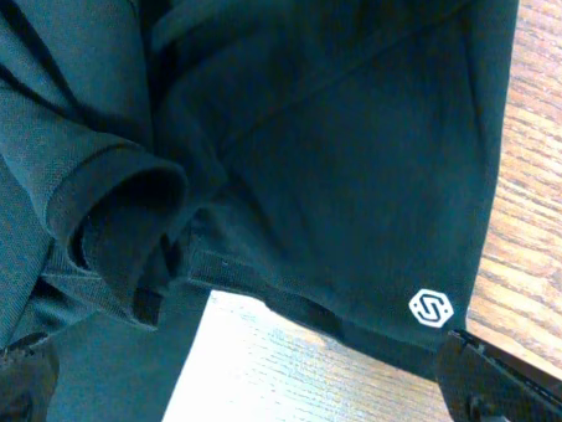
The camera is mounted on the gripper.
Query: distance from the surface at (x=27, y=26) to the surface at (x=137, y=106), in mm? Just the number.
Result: 50
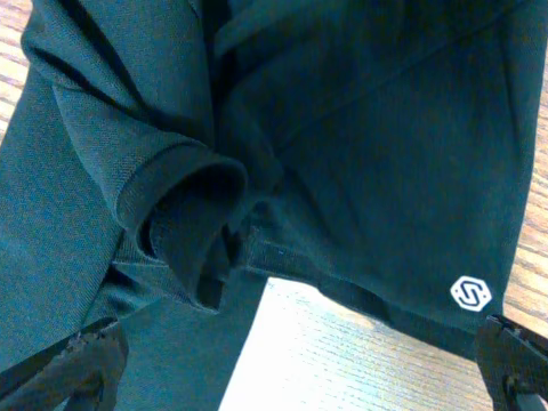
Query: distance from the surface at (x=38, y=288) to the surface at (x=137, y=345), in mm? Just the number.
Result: 53
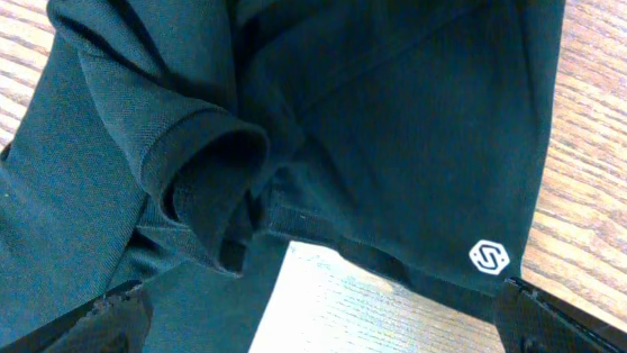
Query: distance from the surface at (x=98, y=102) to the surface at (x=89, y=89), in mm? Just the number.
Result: 10
